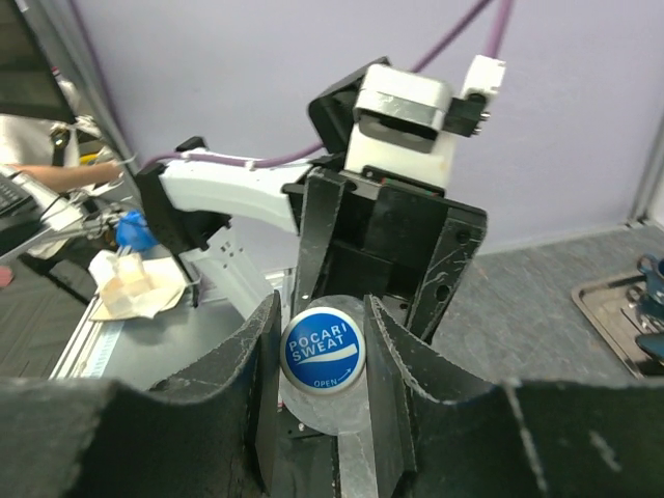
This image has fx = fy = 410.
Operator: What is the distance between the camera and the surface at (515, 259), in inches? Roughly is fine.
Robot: approx. 33 inches
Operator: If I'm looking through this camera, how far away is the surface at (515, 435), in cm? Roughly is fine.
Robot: approx. 3 centimeters
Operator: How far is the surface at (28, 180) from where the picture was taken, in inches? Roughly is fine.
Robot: approx. 26 inches
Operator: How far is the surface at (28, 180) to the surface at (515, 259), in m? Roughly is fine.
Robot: approx. 0.92 meters
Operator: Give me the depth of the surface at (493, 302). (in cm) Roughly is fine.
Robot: approx. 77 centimeters
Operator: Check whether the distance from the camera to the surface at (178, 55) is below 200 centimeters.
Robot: yes
